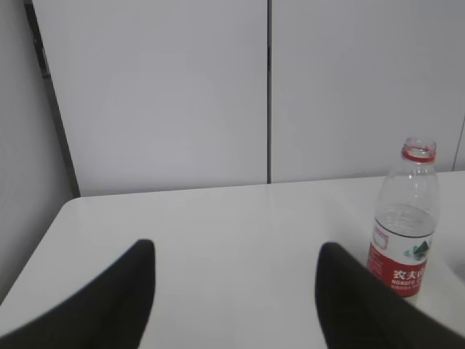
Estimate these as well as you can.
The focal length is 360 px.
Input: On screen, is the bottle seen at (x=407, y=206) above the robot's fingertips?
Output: Yes.
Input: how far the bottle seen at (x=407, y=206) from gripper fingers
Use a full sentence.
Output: The gap between the jaw tips and the bottle seen at (x=407, y=206) is about 31.2 cm.
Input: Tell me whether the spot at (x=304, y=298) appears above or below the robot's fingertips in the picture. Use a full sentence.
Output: The spot at (x=304, y=298) appears below the robot's fingertips in the picture.
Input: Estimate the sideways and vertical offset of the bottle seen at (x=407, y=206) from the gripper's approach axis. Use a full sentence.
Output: In the gripper's own frame, pointing the fingers straight at the bottle seen at (x=407, y=206) calls for a shift of 17.9 cm to the right and 10.5 cm down.
